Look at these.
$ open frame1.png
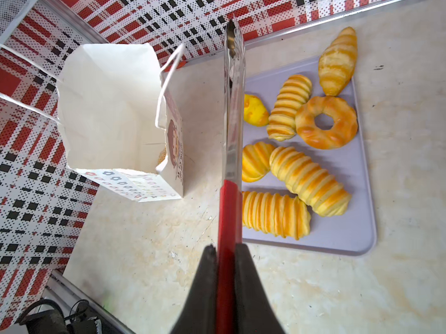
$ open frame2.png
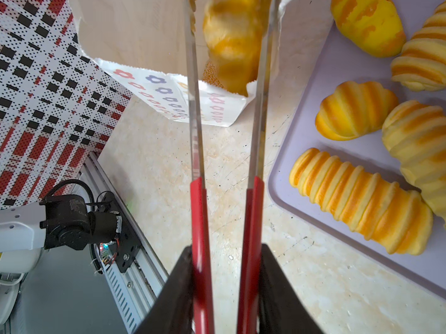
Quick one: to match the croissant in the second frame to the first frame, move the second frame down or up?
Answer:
up
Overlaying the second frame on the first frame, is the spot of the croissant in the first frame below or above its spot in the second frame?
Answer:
above
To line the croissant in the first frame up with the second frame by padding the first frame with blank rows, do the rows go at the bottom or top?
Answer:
top
